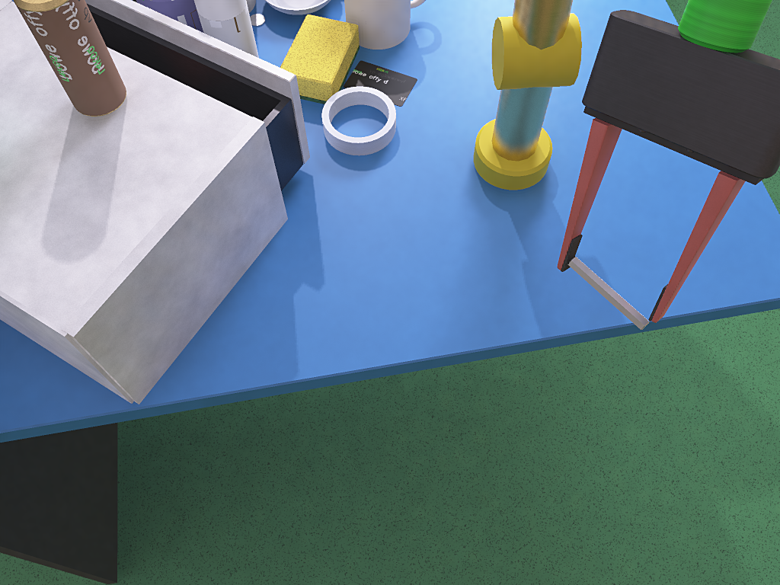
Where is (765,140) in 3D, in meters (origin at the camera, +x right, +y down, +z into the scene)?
(0.221, -0.090, 0.415)

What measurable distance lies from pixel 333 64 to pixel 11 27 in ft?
1.197

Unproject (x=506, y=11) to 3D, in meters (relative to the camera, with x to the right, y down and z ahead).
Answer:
(0.167, -0.402, 1.007)

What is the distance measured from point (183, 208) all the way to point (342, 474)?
3.668 feet

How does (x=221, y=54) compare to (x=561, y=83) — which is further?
(x=221, y=54)

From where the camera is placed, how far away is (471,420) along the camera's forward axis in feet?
5.576

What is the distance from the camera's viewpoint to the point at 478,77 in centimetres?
94.7

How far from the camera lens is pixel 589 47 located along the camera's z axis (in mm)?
971

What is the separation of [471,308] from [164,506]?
112.9 cm

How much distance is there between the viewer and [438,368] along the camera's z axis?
1764 mm

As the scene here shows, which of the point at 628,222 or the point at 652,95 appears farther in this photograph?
the point at 628,222

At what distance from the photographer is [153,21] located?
790 millimetres

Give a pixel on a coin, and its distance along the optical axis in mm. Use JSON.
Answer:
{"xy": [257, 20], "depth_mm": 999}

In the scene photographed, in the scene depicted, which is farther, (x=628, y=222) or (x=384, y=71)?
(x=384, y=71)

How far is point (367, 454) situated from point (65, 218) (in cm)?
114.2

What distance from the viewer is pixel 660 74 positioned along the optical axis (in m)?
0.443

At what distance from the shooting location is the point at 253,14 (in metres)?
1.005

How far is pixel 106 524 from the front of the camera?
60.06 inches
